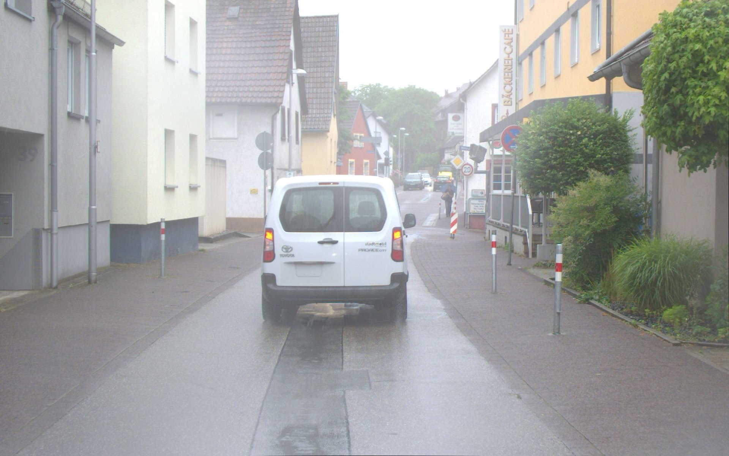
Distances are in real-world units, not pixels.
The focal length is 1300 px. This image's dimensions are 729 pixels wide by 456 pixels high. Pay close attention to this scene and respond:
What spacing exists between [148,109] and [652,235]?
450 inches

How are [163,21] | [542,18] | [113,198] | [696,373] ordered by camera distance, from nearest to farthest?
[696,373] < [113,198] < [163,21] < [542,18]

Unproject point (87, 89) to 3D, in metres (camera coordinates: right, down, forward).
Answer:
(-4.76, -2.31, 22.56)

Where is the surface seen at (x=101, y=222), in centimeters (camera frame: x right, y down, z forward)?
(-427, -1, 2127)

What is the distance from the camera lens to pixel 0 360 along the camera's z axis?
11.8 metres

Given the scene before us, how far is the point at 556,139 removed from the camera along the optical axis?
25.4 m

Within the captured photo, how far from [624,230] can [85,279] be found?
917cm

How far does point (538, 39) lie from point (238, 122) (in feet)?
43.7

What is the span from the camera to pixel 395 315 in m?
15.4

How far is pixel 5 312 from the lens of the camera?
16488 millimetres

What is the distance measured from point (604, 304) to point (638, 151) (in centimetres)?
909

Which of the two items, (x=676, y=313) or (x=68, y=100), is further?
(x=68, y=100)

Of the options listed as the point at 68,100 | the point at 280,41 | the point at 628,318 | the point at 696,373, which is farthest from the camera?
the point at 280,41

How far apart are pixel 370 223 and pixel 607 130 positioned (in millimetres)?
11328

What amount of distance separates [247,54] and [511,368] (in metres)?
42.0

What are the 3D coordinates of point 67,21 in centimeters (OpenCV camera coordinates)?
(-462, -315, 2040)

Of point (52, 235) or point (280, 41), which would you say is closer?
point (52, 235)

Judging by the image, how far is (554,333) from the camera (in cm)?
1440

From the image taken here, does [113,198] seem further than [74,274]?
Yes

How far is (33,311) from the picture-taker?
16.9 metres

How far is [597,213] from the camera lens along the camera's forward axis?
1926 centimetres

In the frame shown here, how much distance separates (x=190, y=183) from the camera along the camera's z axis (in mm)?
29911

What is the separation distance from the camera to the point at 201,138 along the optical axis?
3237 centimetres
